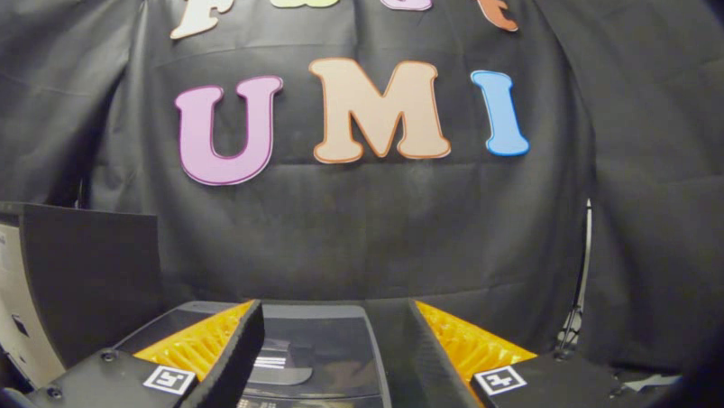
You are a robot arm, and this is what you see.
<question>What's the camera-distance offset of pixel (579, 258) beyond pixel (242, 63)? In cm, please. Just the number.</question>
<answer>10.9</answer>
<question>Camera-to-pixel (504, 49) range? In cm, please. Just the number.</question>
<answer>73.0</answer>
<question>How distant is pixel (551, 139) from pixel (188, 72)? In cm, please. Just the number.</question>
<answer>106.0</answer>
